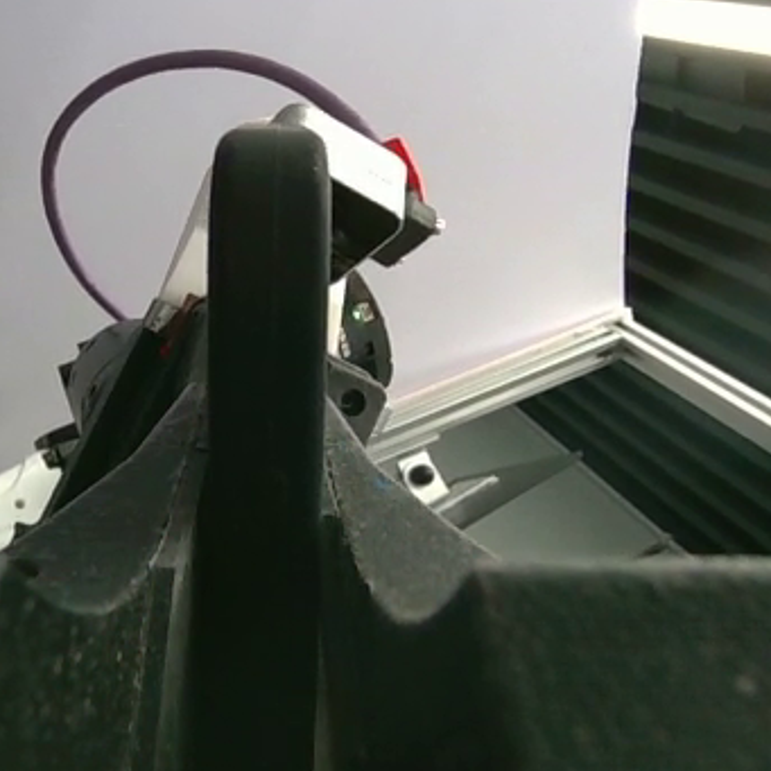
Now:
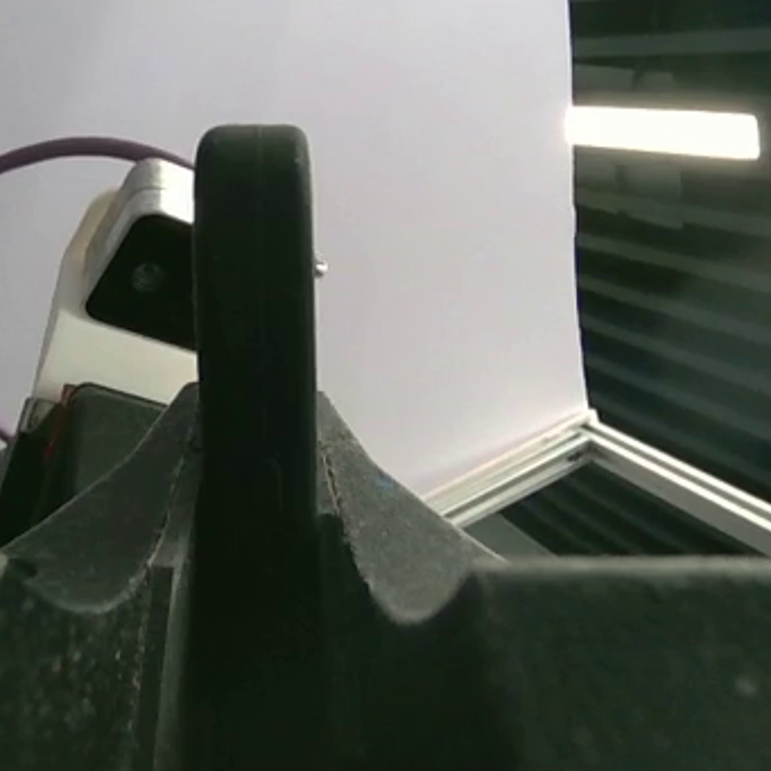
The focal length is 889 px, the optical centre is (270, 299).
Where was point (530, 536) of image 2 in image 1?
[546, 431]
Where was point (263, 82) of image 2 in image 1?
out of view
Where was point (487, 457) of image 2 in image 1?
[516, 347]
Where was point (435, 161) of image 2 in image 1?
[495, 38]
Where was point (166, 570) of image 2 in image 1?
on the gripper
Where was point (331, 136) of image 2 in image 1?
[388, 4]
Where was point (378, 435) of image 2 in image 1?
[409, 316]
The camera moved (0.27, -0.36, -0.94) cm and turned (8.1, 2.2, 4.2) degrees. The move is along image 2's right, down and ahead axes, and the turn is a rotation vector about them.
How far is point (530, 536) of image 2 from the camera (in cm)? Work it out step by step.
Match in image 1: (546, 431)
Lens distortion: small
Corrected for the turn = (546, 431) rotated by (-8.1, -2.2, -4.2) degrees = (530, 541)
Parallax in y = 541 − 536 = 5 px, too small to triangulate
Estimated depth ≈ 393.0 cm
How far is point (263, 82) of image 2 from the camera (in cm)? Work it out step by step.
Match in image 1: out of view, so can't triangulate
Estimated depth ≈ 75.7 cm
